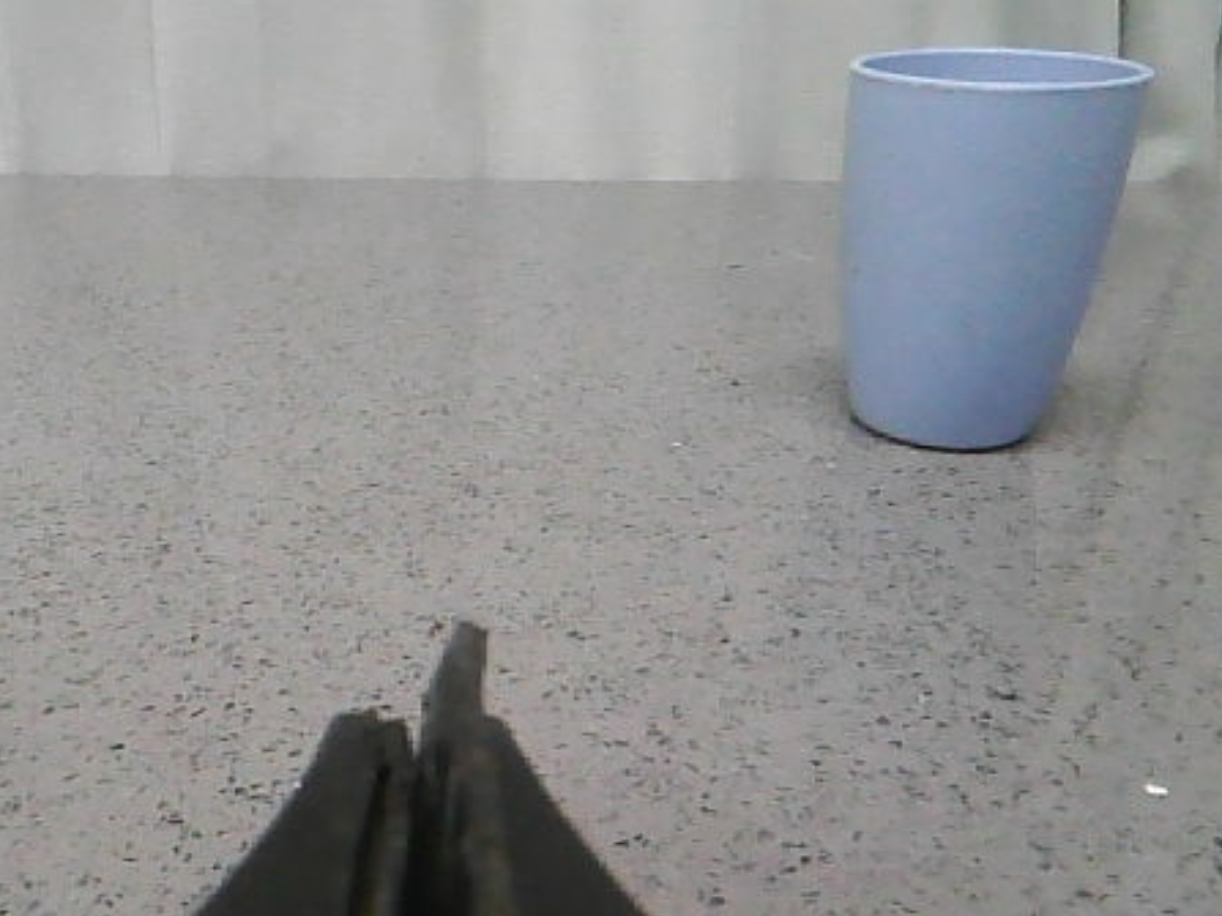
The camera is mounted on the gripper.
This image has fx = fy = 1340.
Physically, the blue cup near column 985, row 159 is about 12.3 centimetres in length.
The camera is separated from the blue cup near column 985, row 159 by 35.1 centimetres.
